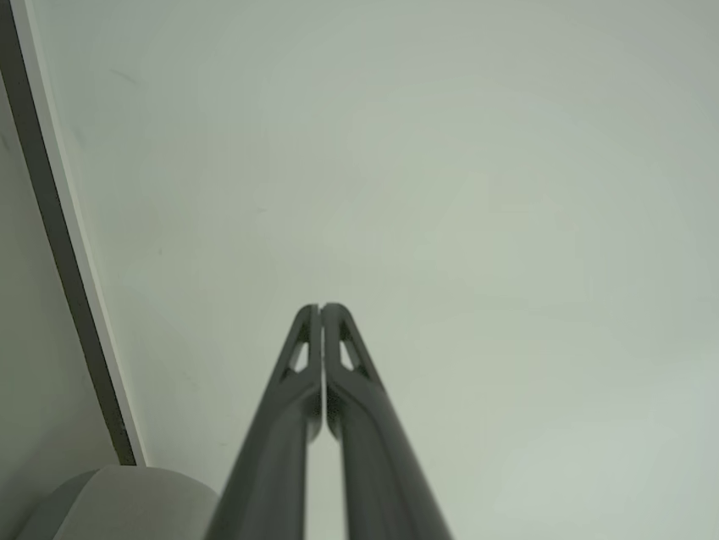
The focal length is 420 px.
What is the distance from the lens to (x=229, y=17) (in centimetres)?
55.2

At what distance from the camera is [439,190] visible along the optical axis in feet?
2.216

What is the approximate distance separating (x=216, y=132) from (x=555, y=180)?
53.2cm

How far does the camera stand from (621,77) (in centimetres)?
62.3

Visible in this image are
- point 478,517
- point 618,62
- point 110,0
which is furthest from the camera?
point 478,517

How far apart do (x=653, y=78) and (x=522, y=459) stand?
0.765m

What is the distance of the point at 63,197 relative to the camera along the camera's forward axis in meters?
0.623

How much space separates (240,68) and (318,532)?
1016 millimetres

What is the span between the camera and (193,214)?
0.662m

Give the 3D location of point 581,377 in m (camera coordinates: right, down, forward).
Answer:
(0.437, 0.214, 0.849)

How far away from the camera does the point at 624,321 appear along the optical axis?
2.613 feet

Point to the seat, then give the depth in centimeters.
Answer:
[125,511], 58.5 centimeters

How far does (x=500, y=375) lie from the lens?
83.7cm

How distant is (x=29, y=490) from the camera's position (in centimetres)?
59.8

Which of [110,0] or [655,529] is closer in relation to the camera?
[110,0]

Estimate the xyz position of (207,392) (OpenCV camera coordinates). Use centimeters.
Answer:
(-31.5, 25.6, 81.7)

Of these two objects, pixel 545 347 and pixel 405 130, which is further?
pixel 545 347

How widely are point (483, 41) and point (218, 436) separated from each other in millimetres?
878
